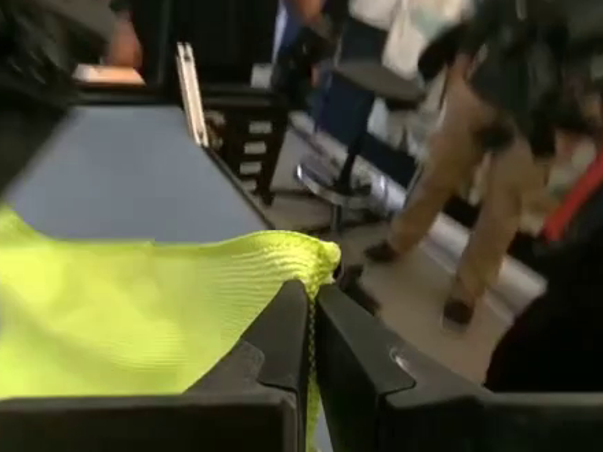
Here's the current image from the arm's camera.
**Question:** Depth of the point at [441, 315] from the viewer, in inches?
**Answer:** It's about 71.6 in away.

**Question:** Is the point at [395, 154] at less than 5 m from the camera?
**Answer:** yes

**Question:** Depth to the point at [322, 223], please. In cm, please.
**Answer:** 207.1 cm or so.

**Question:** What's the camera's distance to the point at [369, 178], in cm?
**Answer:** It's about 237.8 cm away.

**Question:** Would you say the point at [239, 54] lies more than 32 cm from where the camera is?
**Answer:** yes

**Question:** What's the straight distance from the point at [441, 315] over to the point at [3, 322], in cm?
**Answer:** roughly 172.6 cm

